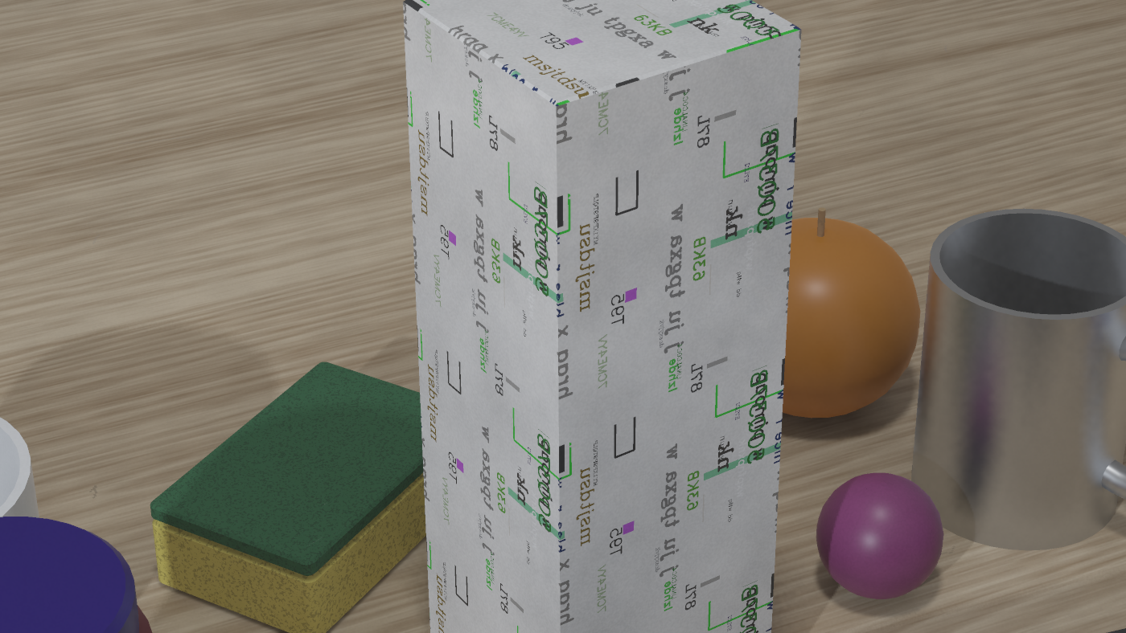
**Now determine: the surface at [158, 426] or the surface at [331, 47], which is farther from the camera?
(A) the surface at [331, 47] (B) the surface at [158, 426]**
A

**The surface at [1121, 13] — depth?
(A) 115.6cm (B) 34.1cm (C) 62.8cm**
A

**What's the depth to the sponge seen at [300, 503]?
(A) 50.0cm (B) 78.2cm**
B

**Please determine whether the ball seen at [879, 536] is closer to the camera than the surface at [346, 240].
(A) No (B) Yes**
B

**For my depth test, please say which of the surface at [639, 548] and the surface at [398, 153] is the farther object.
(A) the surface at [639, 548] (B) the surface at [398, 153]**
B

